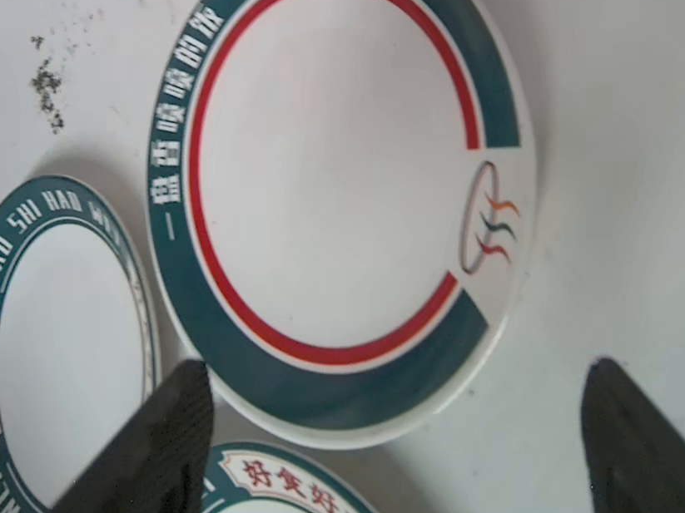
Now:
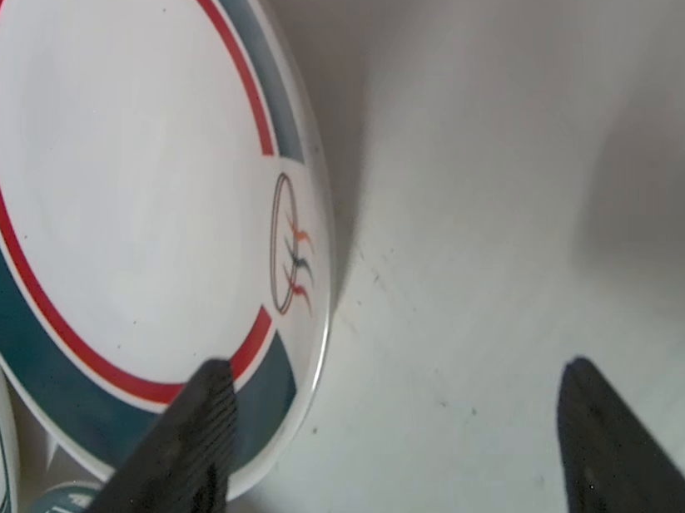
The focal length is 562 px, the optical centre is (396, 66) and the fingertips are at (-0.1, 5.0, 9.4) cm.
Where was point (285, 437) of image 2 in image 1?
[450, 393]
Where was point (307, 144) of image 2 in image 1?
[525, 131]
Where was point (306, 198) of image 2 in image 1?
[515, 176]
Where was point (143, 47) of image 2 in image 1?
[366, 72]
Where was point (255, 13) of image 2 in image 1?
[492, 35]
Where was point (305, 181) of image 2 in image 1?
[516, 161]
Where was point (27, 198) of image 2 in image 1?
[223, 191]
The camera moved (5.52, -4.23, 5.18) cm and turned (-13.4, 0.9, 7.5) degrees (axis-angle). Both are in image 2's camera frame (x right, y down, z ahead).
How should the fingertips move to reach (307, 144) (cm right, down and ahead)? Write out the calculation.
Match in image 1: (525, 131)
Lens distortion: small
Corrected for the turn = (525, 131) rotated by (13.4, -0.9, -7.5) degrees = (515, -18)
Shift in x = 515 − 307 = 208 px
Pixels from centre = 515 − 396 = 119 px
Depth = (focal length × move right − pixels from centre × move ahead) / shift = (562 × 5.52 − 119 × 5.18) / 208 = (3102.24 − 616.42) / 208 = 2485.82 / 208 = 12.0 cm
Right of the camera = (x − centre x) × depth / focal length = (307 − 396) × 12.0 / 562 = -1.9 cm
Down from the camera = (y − centre y) × depth / focal length = (144 − 66) × 12.0 / 562 = 1.7 cm
From the fingertips = (right, down, depth) − fingertips = (-1.9, 1.7, 12.0) − (-0.1, 5.0, 9.4) = (-1.8, -3.3, 2.6) cm
If I closed now, would that point be between the fingertips? no
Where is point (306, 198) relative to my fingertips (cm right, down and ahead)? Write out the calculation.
Match in image 1: (515, 176)
Lens distortion: small
Corrected for the turn = (515, 176) rotated by (13.4, -0.9, -7.5) degrees = (509, 28)
Shift in x = 509 − 306 = 203 px
Pixels from centre = 509 − 396 = 113 px
Depth = (focal length × move right − pixels from centre × move ahead) / shift = (562 × 5.52 − 113 × 5.18) / 203 = (3102.24 − 585.34) / 203 = 2516.9 / 203 = 12.4 cm
Right of the camera ≈ -2.0 cm
Down from the camera ≈ 2.7 cm
From the fingertips = (right, down, depth) − fingertips = (-2.0, 2.7, 12.4) − (-0.1, 5.0, 9.4) = (-1.9, -2.3, 3.0) cm
If I closed now, would that point be between the fingertips? no
